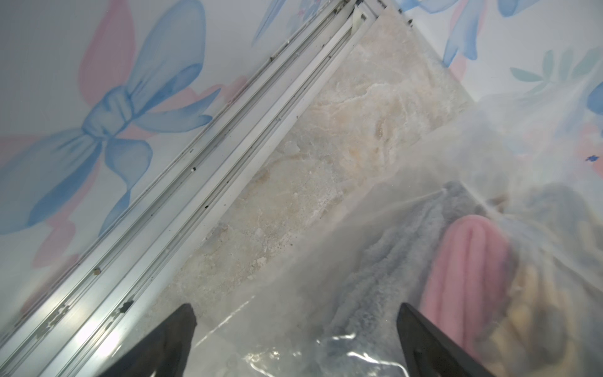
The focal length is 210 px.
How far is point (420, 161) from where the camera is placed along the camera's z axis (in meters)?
0.277

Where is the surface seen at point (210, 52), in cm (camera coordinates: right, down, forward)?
(-6.1, -9.1, 14.7)

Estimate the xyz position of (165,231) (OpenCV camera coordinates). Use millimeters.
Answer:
(-117, 32, 187)

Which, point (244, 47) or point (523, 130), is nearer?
point (244, 47)

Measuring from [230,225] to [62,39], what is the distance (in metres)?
0.141

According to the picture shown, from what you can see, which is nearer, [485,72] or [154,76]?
[154,76]

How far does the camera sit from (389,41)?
11.38 inches

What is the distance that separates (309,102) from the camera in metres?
0.234

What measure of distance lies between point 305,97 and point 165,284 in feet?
0.705

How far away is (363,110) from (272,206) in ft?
0.519

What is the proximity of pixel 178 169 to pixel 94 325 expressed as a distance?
0.135m

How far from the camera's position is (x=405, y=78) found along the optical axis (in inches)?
11.38

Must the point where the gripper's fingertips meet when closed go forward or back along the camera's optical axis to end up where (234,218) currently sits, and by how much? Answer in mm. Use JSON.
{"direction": "forward", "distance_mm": 94}

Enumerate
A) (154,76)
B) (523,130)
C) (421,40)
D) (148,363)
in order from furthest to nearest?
1. (523,130)
2. (421,40)
3. (154,76)
4. (148,363)

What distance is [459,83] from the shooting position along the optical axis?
352mm

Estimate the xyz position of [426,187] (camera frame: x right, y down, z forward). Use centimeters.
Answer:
(16.8, -0.6, 27.4)

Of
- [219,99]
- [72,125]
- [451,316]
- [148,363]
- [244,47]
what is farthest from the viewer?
[219,99]

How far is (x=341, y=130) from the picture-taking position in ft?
0.788

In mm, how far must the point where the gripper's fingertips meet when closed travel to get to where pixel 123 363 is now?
61

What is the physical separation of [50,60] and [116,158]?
0.252 feet

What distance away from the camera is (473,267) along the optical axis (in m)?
0.180

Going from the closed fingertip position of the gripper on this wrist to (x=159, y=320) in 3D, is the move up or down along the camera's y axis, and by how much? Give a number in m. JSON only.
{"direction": "down", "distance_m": 0.042}

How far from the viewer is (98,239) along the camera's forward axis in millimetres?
187

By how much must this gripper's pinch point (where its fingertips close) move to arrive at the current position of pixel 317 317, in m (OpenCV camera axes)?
(0.020, 0.063, 0.108)

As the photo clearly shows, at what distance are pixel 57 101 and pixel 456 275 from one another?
264 mm

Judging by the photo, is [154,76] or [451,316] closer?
[154,76]

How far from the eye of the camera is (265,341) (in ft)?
0.605
